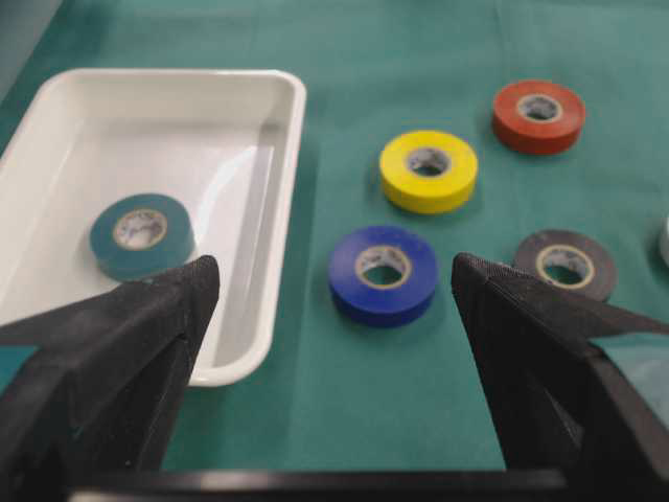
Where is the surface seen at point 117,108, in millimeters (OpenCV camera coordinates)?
(-182, -121, 583)

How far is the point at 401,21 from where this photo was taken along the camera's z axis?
0.672 m

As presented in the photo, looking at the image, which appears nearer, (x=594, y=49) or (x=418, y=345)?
(x=418, y=345)

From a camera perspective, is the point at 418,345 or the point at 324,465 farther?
the point at 418,345

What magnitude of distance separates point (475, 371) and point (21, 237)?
1.124 ft

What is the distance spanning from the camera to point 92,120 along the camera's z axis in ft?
1.924

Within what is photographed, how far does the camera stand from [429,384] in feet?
1.359

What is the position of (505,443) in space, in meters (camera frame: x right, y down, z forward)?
(0.036, 0.039, 0.132)

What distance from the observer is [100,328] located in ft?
0.353

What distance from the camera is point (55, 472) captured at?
8.8 cm

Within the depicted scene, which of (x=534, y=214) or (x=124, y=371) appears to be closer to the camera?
(x=124, y=371)

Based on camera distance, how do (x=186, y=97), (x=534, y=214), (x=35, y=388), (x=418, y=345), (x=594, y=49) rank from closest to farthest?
(x=35, y=388) < (x=418, y=345) < (x=534, y=214) < (x=186, y=97) < (x=594, y=49)

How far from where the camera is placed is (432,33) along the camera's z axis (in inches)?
25.83

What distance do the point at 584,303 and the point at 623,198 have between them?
427mm

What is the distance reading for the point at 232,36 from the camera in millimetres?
668

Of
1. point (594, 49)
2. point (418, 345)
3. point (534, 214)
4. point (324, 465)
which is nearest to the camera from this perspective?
point (324, 465)

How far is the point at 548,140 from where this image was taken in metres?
0.531

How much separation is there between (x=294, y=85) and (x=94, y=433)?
17.81 inches

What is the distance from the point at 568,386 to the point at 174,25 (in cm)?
66.1

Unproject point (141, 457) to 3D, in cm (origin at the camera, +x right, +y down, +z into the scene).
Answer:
(-3.4, 3.9, 12.3)

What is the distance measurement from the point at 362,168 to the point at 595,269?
0.639ft

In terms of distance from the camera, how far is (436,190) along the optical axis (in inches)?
19.48

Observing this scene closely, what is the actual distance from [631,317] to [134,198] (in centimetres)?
43.0
